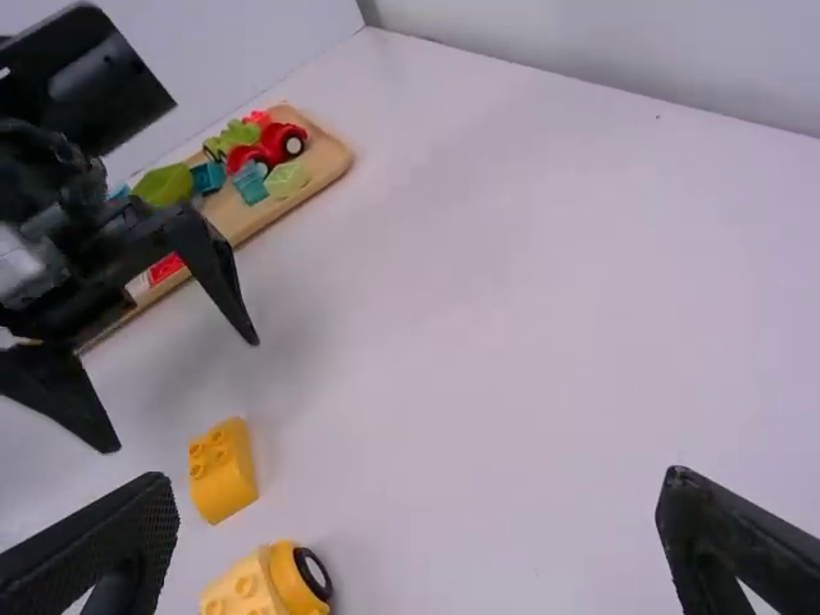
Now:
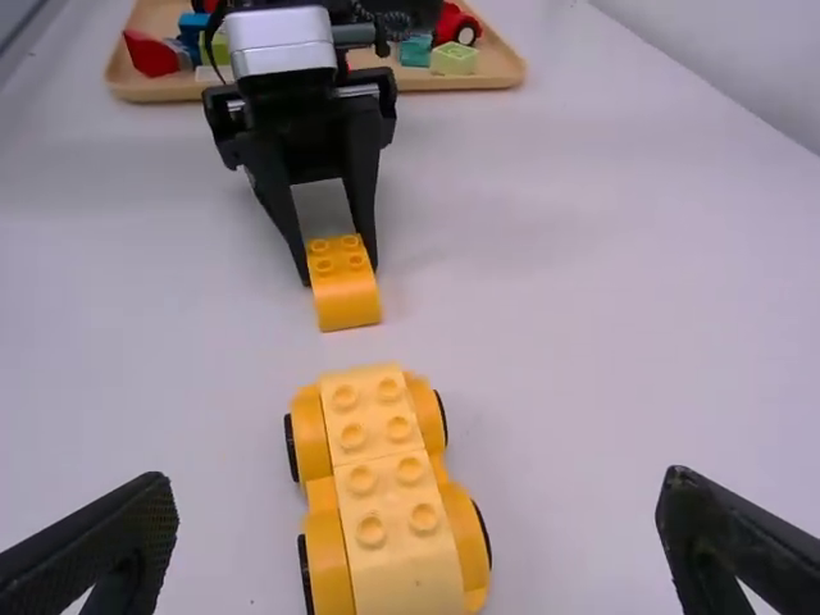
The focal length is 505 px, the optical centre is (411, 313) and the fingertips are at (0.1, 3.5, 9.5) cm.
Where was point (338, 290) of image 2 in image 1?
[211, 487]
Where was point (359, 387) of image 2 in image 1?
[222, 596]
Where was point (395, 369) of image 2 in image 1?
[250, 563]
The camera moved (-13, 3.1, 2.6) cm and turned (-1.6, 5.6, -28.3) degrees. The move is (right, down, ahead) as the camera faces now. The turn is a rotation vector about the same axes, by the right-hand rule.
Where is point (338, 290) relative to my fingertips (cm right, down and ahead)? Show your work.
Same point in image 1: (211, 487)
Lens distortion: small
Without the rotation = (211, 487) rotated by (1.6, -5.6, 28.3) degrees = (96, 348)
Shift in x = 96 - 338 = -242 px
Pixels from centre = 96 - 411 = -315 px
Depth = (focal length * move right - pixels from centre * move ahead) / shift = (505 * (-13) - (-315) * 2.6) / (-242) = (-6565 - (-819)) / (-242) = -5746 / (-242) = 23.7 cm
Right of the camera = (x - centre x) * depth / focal length = (338 - 411) * 23.7 / 505 = -3.4 cm
Down from the camera = (y - centre y) * depth / focal length = (290 - 313) * 23.7 / 505 = -1.1 cm
Offset = (right, down, depth) - fingertips = (-3.4, -1.1, 23.7) - (0.1, 3.5, 9.5) = (-3.5, -4.6, 14.2) cm
Is that point where the fingertips would close? no
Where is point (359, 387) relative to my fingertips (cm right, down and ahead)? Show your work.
Same point in image 1: (222, 596)
Lens distortion: small
Without the rotation = (222, 596) rotated by (1.6, -5.6, 28.3) degrees = (53, 453)
Shift in x = 53 - 359 = -306 px
Pixels from centre = 53 - 411 = -358 px
Depth = (focal length * move right - pixels from centre * move ahead) / shift = (505 * (-13) - (-358) * 2.6) / (-306) = (-6565 - (-930.8)) / (-306) = -5634.2 / (-306) = 18.4 cm
Right of the camera = (x - centre x) * depth / focal length = (359 - 411) * 18.4 / 505 = -1.9 cm
Down from the camera = (y - centre y) * depth / focal length = (387 - 313) * 18.4 / 505 = 2.7 cm
Offset = (right, down, depth) - fingertips = (-1.9, 2.7, 18.4) - (0.1, 3.5, 9.5) = (-2.0, -0.8, 8.9) cm
Is that point where the fingertips would close? no
